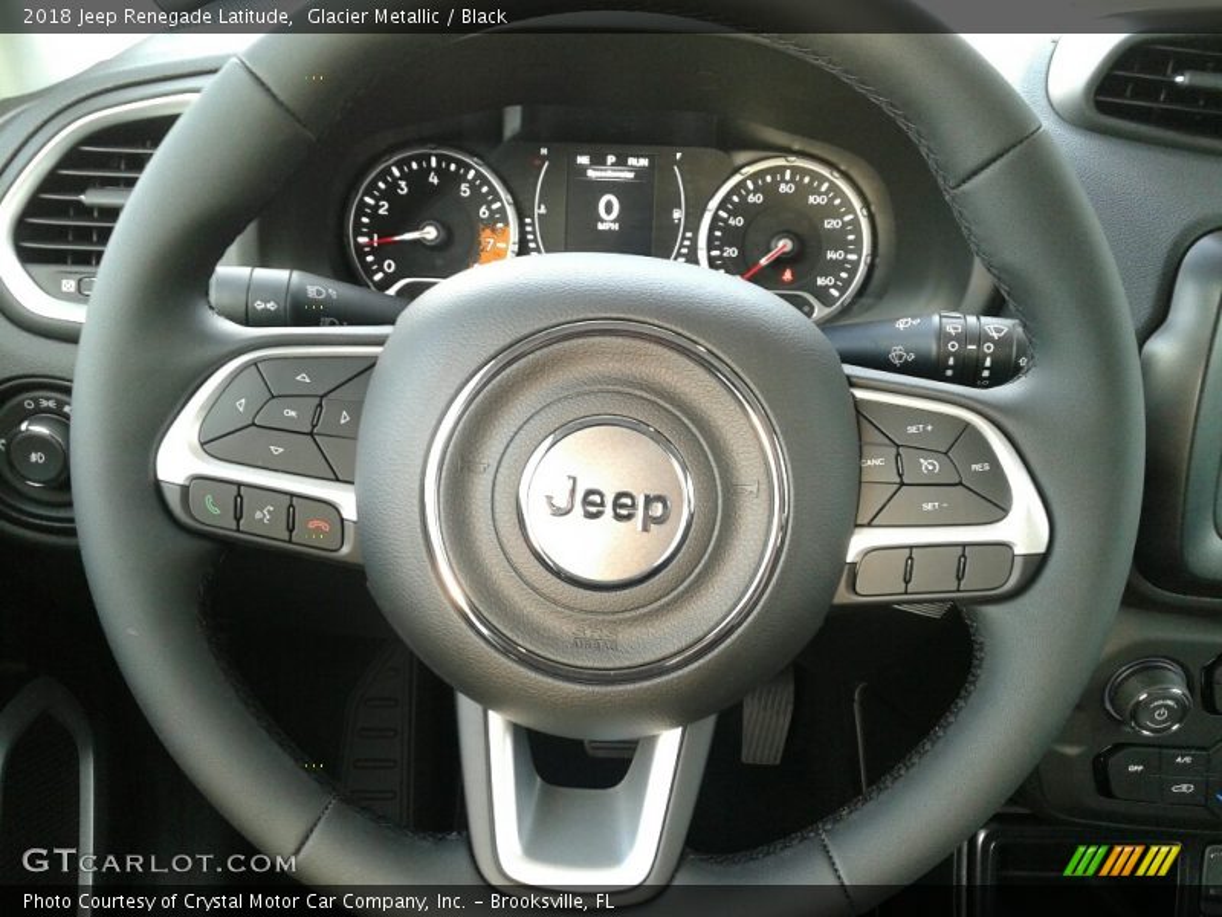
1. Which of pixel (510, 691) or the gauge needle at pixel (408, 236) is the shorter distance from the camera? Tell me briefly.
Looks like pixel (510, 691).
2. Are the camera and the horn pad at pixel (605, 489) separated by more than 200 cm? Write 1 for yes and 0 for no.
0
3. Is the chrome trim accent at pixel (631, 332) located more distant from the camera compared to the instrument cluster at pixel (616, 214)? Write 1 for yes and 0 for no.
0
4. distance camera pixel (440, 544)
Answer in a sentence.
It's 71.4 cm away.
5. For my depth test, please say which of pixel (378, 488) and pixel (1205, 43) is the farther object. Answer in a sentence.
Pixel (1205, 43) is deeper.
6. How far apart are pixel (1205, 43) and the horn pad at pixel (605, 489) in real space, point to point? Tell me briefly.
39.6 cm
